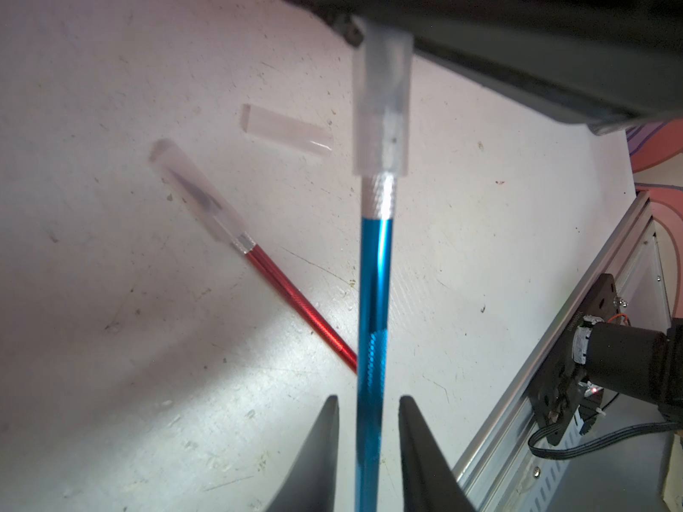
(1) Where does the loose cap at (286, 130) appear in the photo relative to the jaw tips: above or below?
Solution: above
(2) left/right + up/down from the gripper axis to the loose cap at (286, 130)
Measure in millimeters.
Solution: left by 41, up by 74
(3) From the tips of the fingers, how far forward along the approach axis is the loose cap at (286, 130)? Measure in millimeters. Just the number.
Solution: 89
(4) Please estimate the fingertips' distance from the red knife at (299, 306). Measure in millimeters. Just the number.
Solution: 64
